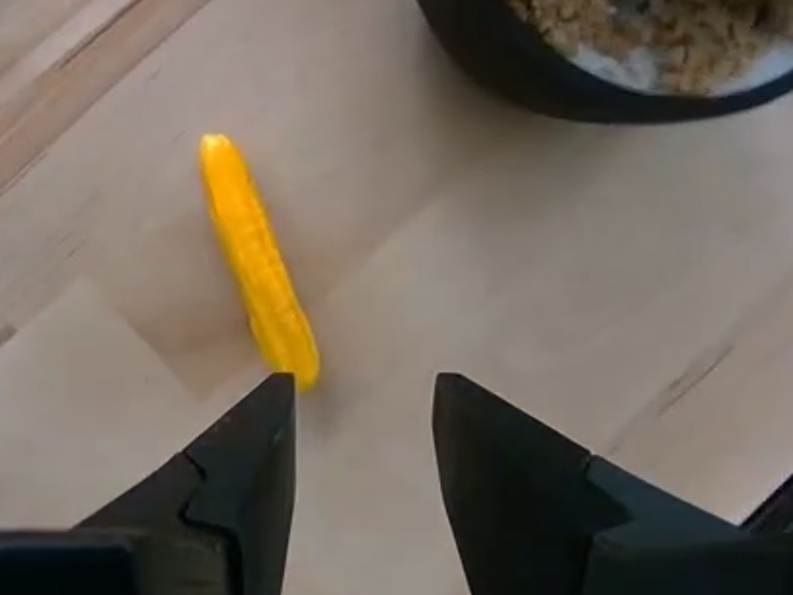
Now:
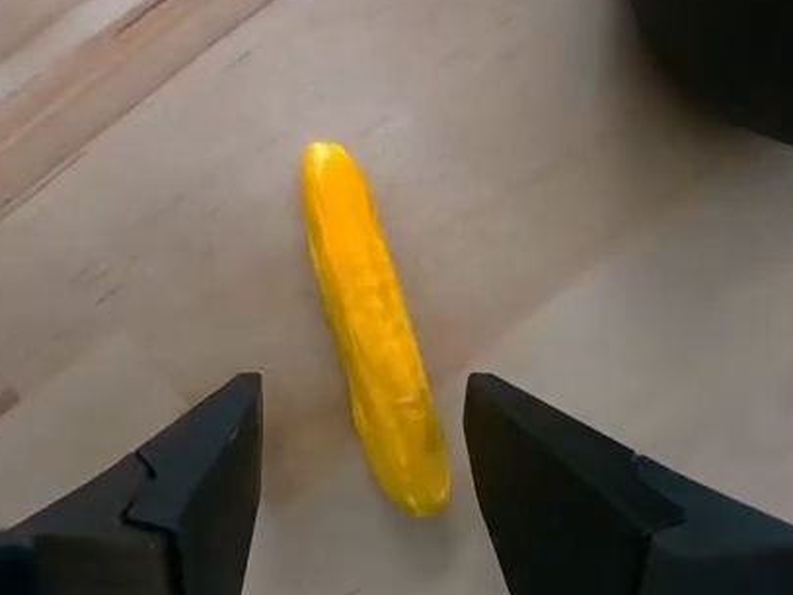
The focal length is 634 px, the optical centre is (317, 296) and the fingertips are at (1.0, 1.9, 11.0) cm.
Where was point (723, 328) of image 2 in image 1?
[522, 253]
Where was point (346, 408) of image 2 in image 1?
[246, 321]
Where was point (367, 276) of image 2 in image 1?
[247, 225]
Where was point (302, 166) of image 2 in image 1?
[199, 152]
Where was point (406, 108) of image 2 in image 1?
[271, 104]
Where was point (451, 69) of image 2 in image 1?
[301, 74]
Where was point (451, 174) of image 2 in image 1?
[307, 148]
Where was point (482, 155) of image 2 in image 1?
[329, 134]
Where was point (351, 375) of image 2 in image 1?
[243, 295]
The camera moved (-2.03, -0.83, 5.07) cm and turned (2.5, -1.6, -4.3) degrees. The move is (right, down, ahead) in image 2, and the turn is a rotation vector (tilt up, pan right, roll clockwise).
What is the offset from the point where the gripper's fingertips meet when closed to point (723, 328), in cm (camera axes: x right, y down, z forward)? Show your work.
Same point in image 1: (522, 253)
Lens distortion: small
Without the rotation = (522, 253) rotated by (-2.5, 1.6, 4.3) degrees = (543, 297)
Shift in x = 543 - 723 = -180 px
Pixels from centre = 543 - 317 = 226 px
Depth = (focal length * move right - pixels from centre * move ahead) / shift = (634 * (-2.03) - 226 * 5.07) / (-180) = (-1287.02 - 1145.82) / (-180) = -2432.84 / (-180) = 13.5 cm
Right of the camera = (x - centre x) * depth / focal length = (723 - 317) * 13.5 / 634 = 8.6 cm
Down from the camera = (y - centre y) * depth / focal length = (328 - 296) * 13.5 / 634 = 0.7 cm
Offset = (right, down, depth) - fingertips = (8.6, 0.7, 13.5) - (1.0, 1.9, 11.0) = (7.6, -1.2, 2.5) cm
Would closing now pinch that exact spot? no
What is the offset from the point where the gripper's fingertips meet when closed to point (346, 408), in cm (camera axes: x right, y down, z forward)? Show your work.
Same point in image 1: (246, 321)
Lens distortion: small
Without the rotation = (246, 321) rotated by (-2.5, 1.6, 4.3) degrees = (261, 344)
Shift in x = 261 - 346 = -85 px
Pixels from centre = 261 - 317 = -56 px
Depth = (focal length * move right - pixels from centre * move ahead) / shift = (634 * (-2.03) - (-56) * 5.07) / (-85) = (-1287.02 - (-283.92)) / (-85) = -1003.1 / (-85) = 11.8 cm
Right of the camera = (x - centre x) * depth / focal length = (346 - 317) * 11.8 / 634 = 0.5 cm
Down from the camera = (y - centre y) * depth / focal length = (408 - 296) * 11.8 / 634 = 2.1 cm
Offset = (right, down, depth) - fingertips = (0.5, 2.1, 11.8) - (1.0, 1.9, 11.0) = (-0.5, 0.2, 0.8) cm
Would closing now pinch that exact spot? maybe
